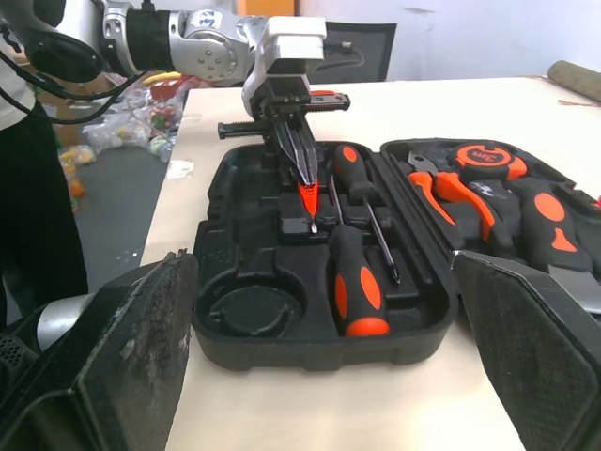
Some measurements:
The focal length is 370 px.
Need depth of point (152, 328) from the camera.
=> 6.8 cm
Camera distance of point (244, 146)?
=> 36.0 cm
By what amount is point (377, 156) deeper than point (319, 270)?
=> 12.7 cm
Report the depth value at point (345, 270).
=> 22.4 cm
